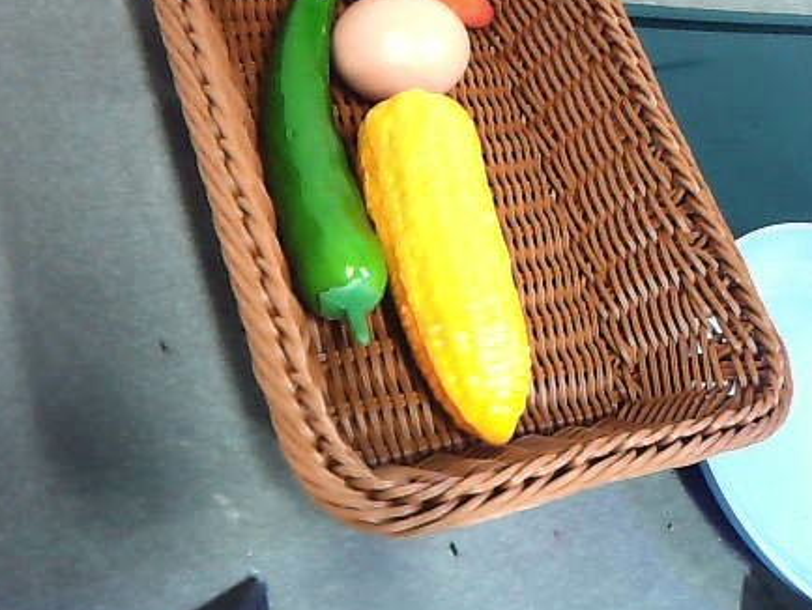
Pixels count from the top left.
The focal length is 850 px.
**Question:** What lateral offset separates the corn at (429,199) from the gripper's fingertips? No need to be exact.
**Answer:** Left: 1 in.

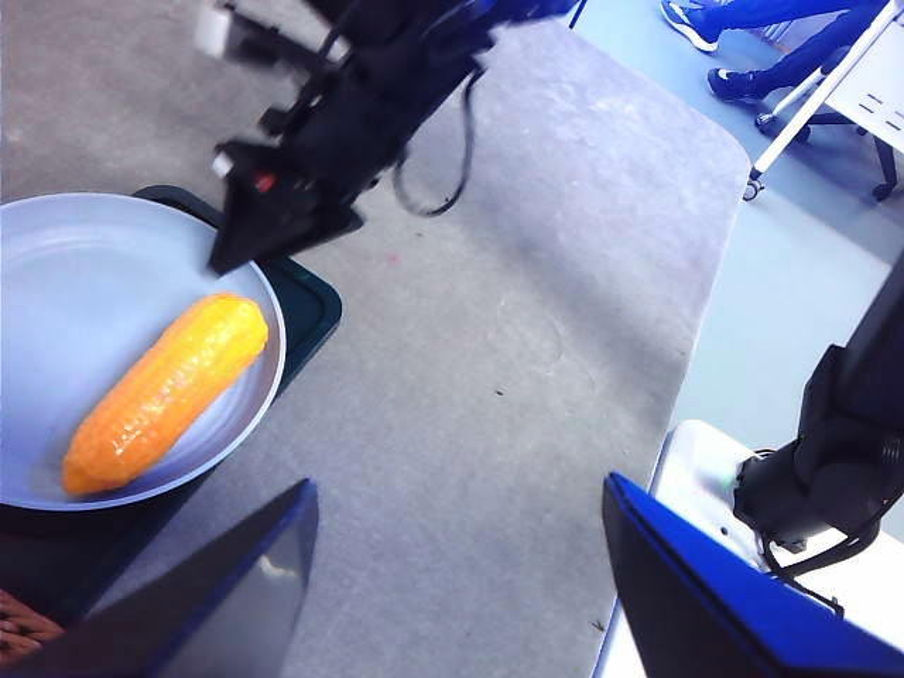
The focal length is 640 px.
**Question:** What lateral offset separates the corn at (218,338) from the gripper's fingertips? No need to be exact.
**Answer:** Left: 6 in.

